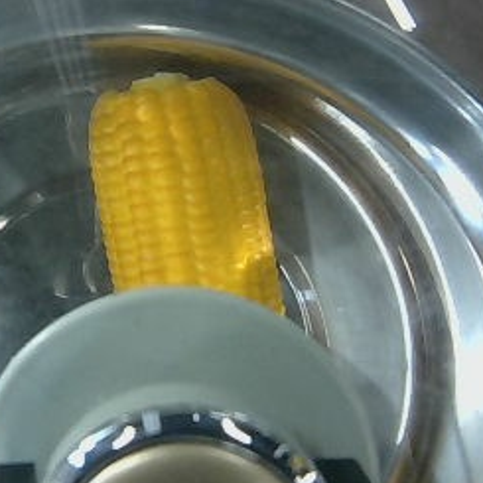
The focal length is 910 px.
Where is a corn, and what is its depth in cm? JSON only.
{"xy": [176, 174], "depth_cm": 25.4}
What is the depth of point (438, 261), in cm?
24.9
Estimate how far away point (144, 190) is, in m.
0.256
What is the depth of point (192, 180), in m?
0.253
